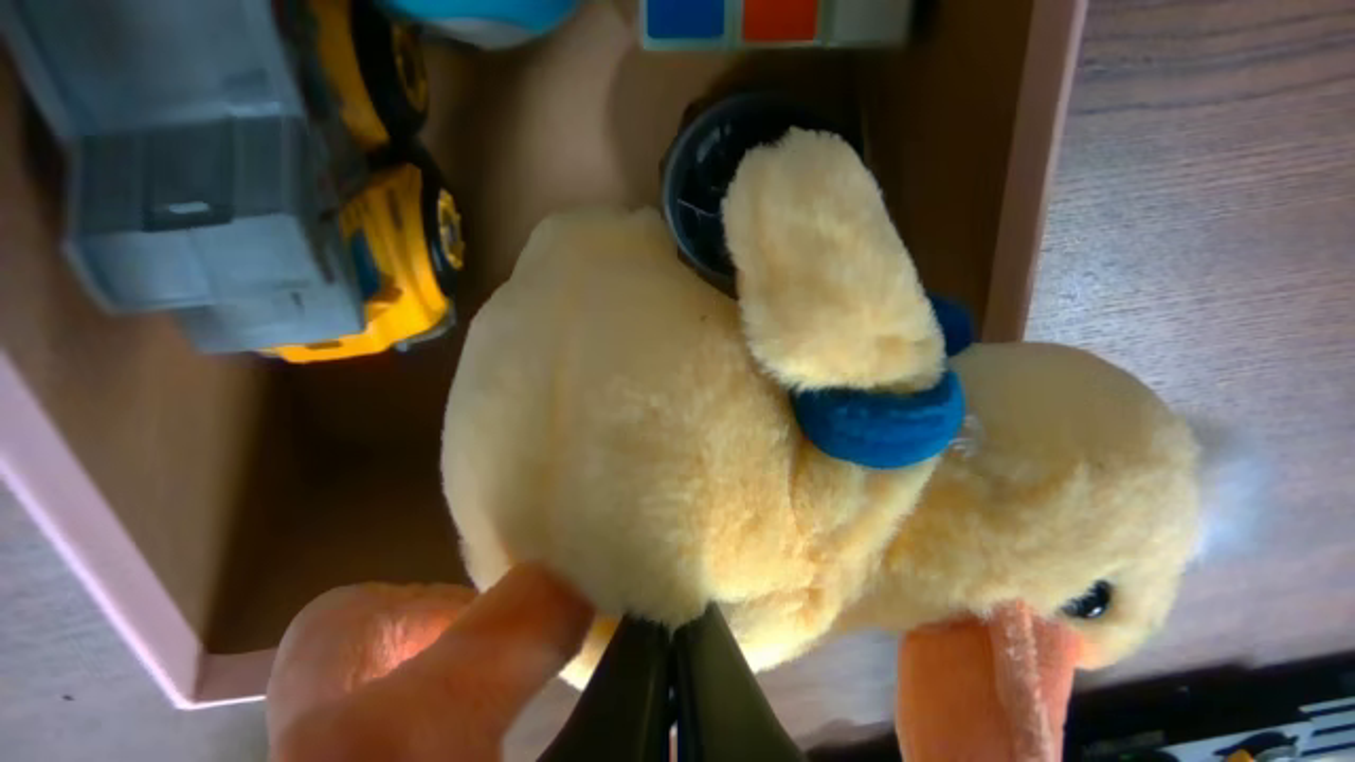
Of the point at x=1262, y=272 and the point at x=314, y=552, the point at x=1262, y=272 is lower.
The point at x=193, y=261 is 7.9 cm above the work surface.
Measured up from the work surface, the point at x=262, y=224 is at 8.0 cm.
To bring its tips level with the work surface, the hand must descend 14.3 cm.
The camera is 20.9 cm above the work surface.
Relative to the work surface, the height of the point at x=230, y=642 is 9.4 cm.
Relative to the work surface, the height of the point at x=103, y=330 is 7.6 cm.
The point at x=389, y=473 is 2.1 cm above the work surface.
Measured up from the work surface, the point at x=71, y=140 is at 6.8 cm.
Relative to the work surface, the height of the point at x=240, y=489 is 6.0 cm.
